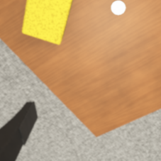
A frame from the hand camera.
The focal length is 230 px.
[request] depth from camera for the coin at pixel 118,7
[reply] Maybe 34.7 centimeters.
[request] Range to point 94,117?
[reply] Around 48.6 centimeters.
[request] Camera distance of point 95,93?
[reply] Maybe 44.9 centimeters.
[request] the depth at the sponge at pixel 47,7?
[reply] Somewhere near 33.9 centimeters.
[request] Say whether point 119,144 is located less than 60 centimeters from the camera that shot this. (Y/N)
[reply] N.
